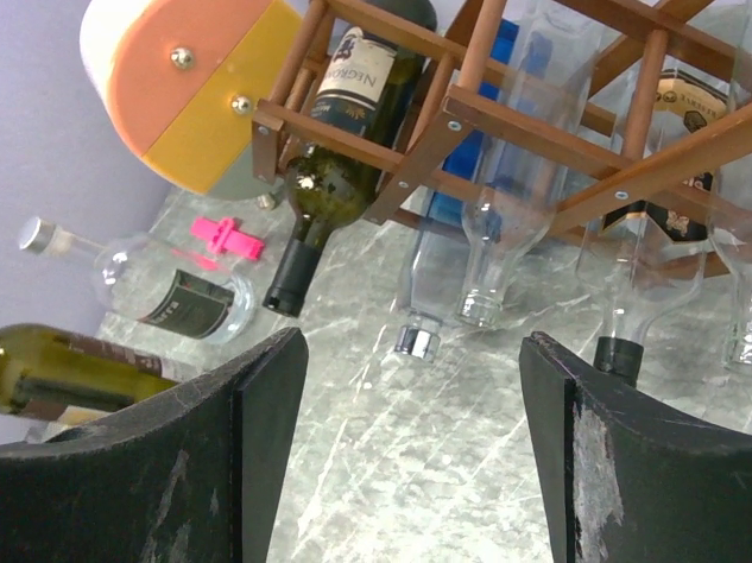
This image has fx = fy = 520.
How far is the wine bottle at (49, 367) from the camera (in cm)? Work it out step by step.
Actual size ≈ 7.2 cm
Opposite edges: (41, 418), (55, 329)
Size in the image = √((55 - 41)² + (418 - 329)²) = 90 px
Depth = focal length · actual size / size in the image = 520 · 7.2 / 90 = 41.6 cm
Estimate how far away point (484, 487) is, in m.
0.421
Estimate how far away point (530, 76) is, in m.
0.346
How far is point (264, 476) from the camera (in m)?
0.114
